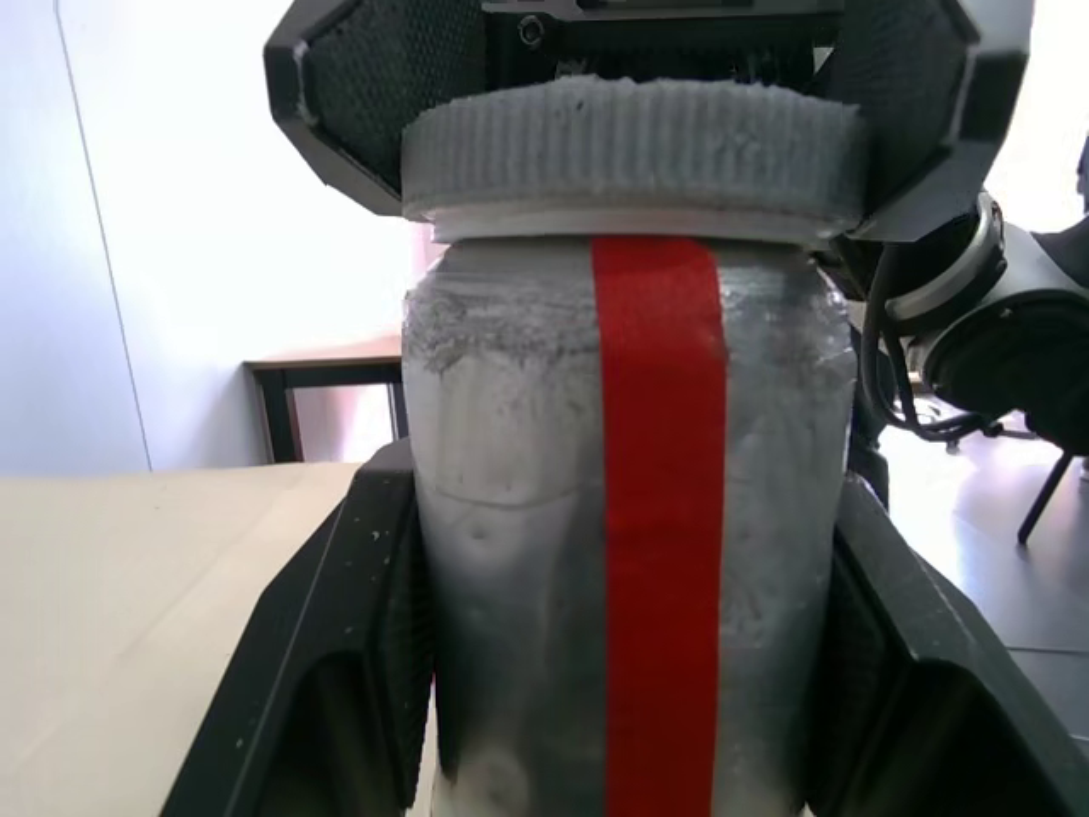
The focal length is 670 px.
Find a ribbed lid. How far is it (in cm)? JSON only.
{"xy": [628, 152], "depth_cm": 5.6}
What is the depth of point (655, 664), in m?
0.06
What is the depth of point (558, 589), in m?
0.06
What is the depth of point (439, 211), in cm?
6.5
